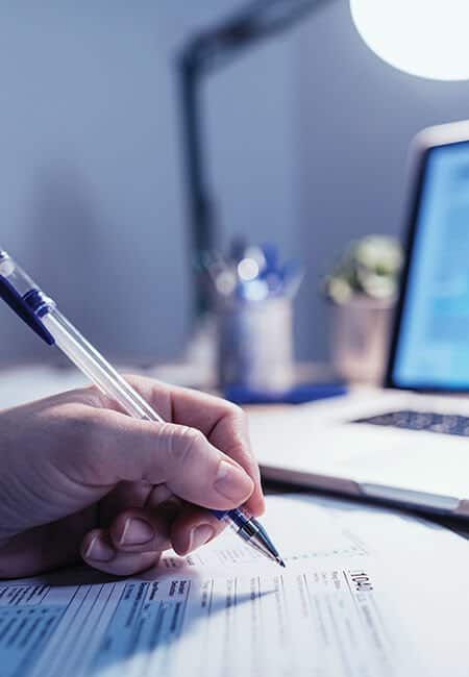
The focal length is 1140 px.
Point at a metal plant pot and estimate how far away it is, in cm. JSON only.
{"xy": [362, 339], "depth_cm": 112.9}
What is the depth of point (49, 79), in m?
1.340
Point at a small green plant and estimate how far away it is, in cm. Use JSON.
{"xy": [366, 270], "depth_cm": 113.0}
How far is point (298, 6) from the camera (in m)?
1.203
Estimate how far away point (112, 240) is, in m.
1.407
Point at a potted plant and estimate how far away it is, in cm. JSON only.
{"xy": [364, 306], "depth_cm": 111.4}
